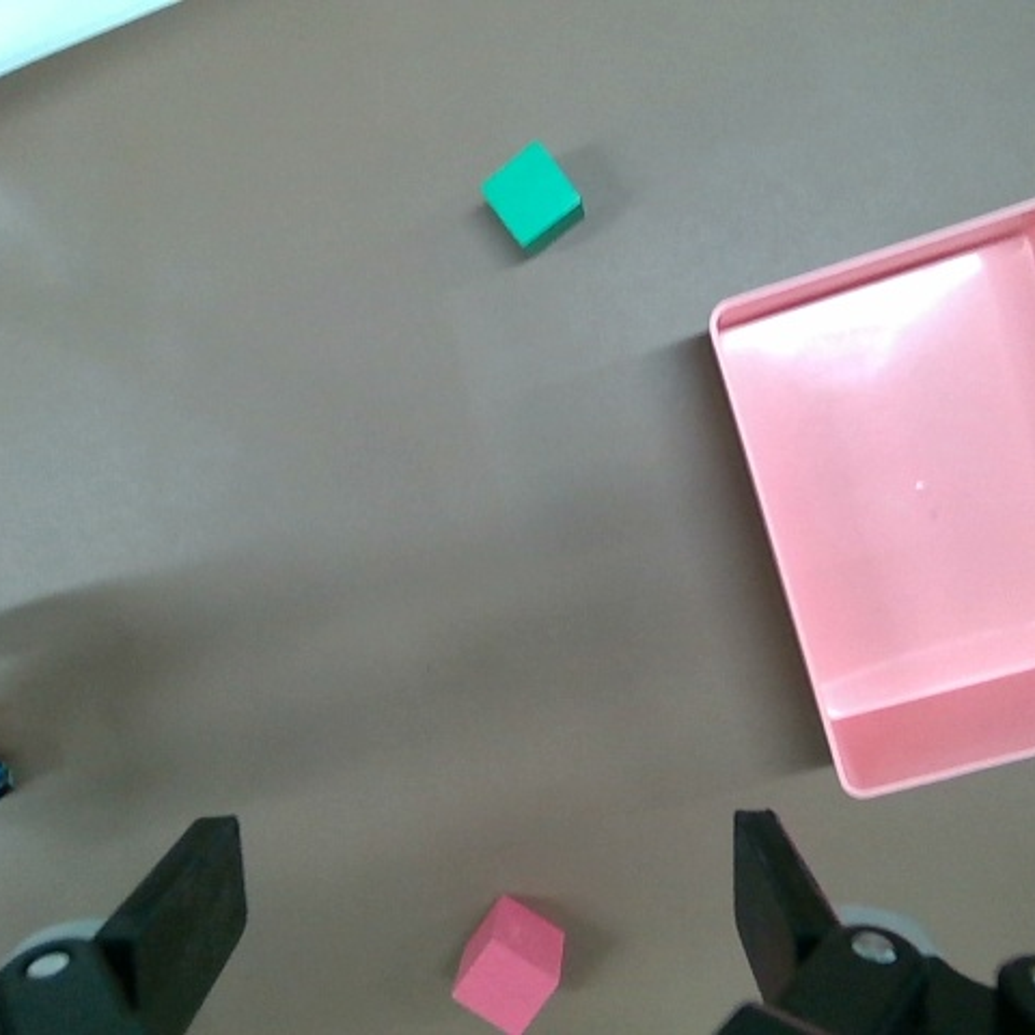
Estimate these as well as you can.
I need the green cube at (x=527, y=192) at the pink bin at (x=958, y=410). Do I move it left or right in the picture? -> right
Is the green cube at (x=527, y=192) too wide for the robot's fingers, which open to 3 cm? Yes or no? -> yes
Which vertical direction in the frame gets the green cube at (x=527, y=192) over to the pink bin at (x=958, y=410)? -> down
